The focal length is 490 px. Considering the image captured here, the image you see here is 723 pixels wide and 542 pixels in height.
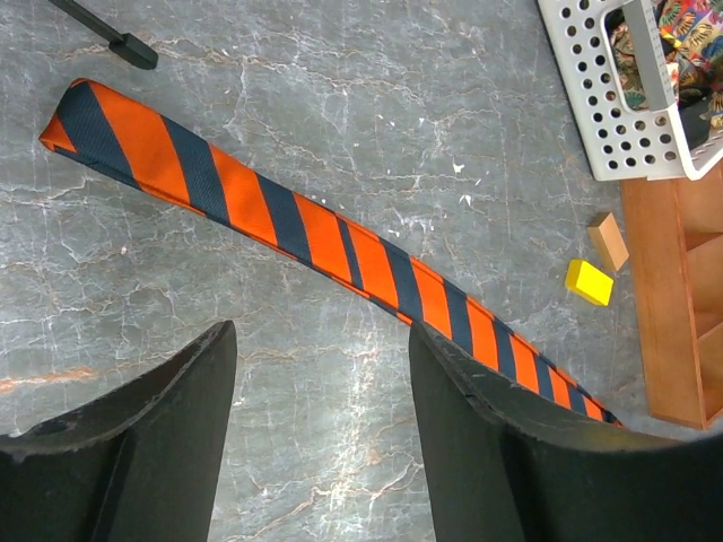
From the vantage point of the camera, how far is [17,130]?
0.707 ft

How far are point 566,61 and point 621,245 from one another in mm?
173

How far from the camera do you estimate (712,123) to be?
44.4cm

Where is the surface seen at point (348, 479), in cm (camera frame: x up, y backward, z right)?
(-13.6, -31.9, -0.9)

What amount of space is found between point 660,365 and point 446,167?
0.315m

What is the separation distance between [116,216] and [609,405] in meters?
0.460

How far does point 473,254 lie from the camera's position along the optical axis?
1.237 ft

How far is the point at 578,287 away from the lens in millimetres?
431

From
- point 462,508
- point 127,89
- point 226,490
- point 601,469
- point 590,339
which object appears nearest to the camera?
point 601,469

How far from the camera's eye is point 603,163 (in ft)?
1.444

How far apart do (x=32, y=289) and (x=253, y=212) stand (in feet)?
0.376

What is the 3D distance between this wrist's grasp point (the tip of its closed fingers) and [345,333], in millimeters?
168

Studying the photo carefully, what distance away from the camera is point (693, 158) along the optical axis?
41.4 centimetres

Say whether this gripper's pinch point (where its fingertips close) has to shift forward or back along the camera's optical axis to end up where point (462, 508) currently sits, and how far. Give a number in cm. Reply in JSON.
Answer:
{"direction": "back", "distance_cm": 5.5}

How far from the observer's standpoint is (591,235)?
0.456 metres

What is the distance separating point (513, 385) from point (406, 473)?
0.276 meters

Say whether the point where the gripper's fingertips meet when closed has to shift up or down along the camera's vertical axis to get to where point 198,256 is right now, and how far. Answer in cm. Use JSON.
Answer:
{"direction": "up", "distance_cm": 2.7}

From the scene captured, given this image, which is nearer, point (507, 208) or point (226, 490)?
point (226, 490)

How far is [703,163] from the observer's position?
0.403 metres

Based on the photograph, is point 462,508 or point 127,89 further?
point 127,89

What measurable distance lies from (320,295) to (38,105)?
0.588 feet

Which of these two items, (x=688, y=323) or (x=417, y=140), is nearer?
(x=417, y=140)

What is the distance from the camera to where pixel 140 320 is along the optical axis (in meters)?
0.247

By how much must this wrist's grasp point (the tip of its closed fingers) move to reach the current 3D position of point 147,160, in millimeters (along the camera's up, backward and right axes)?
(72, -78, -90)

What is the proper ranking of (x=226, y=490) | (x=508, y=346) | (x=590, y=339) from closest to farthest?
(x=226, y=490), (x=508, y=346), (x=590, y=339)

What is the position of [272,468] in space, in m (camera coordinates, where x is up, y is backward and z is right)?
(-0.118, -0.289, -0.054)

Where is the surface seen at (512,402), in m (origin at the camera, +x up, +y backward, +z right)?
(-0.023, -0.088, 0.026)
